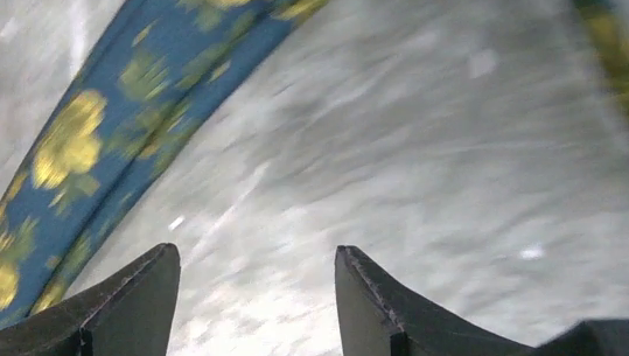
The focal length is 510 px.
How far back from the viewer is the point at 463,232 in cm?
18.5

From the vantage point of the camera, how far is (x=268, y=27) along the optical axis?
181 millimetres

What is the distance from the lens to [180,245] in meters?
0.206

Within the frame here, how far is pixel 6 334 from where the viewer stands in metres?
0.078

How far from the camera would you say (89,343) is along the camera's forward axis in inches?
2.99

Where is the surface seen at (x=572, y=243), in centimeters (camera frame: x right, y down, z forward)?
(8.8, 2.2, 17.9)

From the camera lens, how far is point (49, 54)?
20.2 centimetres

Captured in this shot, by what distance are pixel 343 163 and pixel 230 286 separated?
0.226 ft

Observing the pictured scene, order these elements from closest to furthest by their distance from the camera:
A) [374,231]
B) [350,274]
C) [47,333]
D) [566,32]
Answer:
[47,333]
[350,274]
[566,32]
[374,231]

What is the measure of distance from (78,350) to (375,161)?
13.1 cm

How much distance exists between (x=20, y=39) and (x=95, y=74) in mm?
44

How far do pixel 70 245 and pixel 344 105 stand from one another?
128mm

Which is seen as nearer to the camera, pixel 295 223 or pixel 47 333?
pixel 47 333

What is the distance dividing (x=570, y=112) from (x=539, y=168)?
2.0 cm

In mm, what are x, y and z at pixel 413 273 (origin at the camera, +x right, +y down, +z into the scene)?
(36, 36, 190)

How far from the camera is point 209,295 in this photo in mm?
207

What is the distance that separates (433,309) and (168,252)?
0.074m

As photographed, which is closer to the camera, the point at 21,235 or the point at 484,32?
the point at 484,32

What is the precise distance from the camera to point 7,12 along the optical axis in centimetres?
20.2

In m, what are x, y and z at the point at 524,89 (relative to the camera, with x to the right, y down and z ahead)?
(0.069, -0.029, 0.173)

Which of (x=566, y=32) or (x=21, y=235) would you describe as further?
(x=21, y=235)

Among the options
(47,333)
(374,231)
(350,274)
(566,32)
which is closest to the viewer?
(47,333)

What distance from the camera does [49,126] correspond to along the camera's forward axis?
19.9cm
